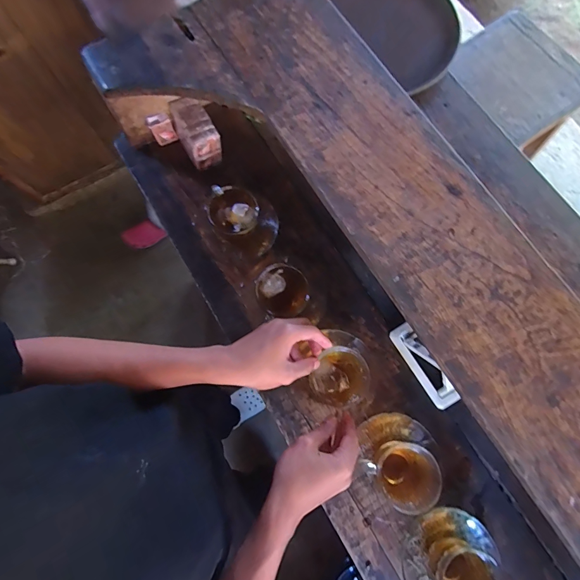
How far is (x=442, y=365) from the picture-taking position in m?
0.43

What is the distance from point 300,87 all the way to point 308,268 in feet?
0.91

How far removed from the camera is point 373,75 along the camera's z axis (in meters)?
0.53

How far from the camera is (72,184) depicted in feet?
4.95

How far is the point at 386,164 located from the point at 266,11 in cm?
33.1

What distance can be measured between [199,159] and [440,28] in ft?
1.87

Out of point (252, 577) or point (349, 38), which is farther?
point (349, 38)

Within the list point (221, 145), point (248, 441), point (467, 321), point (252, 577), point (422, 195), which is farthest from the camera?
point (248, 441)

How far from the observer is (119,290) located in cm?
147.9

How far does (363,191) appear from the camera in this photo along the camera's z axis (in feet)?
1.59

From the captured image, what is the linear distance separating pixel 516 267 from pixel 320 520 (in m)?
1.39

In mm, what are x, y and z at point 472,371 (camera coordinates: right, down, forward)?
(218, 98, 428)

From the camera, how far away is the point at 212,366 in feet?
1.33

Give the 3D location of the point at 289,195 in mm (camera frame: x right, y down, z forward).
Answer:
(-1, -171, 646)

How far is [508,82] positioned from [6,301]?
6.038ft

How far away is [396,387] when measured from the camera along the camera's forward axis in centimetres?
56.0

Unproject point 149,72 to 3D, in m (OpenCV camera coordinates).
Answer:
(-0.220, -0.339, 0.550)

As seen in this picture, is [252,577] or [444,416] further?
[444,416]

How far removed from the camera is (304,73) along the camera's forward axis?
0.54 meters

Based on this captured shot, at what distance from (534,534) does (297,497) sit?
1.294 ft

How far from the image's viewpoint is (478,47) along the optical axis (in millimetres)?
907

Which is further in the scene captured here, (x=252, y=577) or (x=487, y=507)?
(x=487, y=507)

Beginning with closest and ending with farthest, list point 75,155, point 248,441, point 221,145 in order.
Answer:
1. point 221,145
2. point 248,441
3. point 75,155
